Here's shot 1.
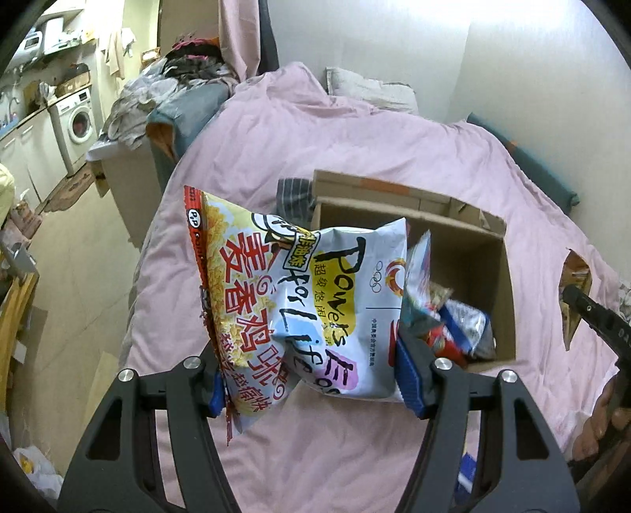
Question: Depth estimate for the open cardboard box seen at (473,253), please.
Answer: ~12.8 inches

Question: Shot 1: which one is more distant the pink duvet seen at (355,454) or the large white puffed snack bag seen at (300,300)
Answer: the pink duvet

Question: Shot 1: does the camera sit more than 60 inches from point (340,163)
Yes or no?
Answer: no

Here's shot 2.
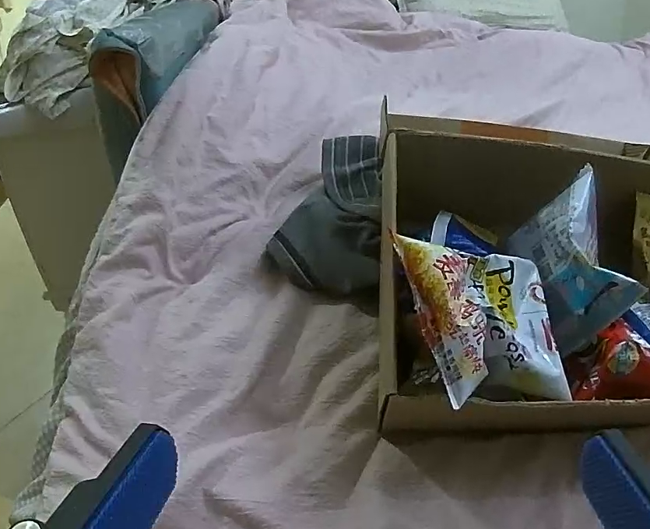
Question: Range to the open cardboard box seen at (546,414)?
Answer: ~9.1 inches

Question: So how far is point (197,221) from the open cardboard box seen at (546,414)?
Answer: ~14.1 inches

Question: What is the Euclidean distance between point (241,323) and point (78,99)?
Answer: ~21.1 inches

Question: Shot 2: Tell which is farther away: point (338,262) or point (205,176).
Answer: point (205,176)

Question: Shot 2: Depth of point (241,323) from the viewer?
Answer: ~14.6 inches

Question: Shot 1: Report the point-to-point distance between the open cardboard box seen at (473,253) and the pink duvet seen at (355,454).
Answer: ~12.9 inches

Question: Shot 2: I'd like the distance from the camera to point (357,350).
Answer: ~13.7 inches

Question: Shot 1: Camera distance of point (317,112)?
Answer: ~32.4 inches

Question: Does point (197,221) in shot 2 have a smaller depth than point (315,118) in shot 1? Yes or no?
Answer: yes

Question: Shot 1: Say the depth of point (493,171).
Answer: ~30.1 inches

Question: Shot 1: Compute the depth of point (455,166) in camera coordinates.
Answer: ~29.0 inches

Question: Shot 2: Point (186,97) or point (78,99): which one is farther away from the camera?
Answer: point (78,99)

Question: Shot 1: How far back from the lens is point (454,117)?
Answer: ~54.4 inches

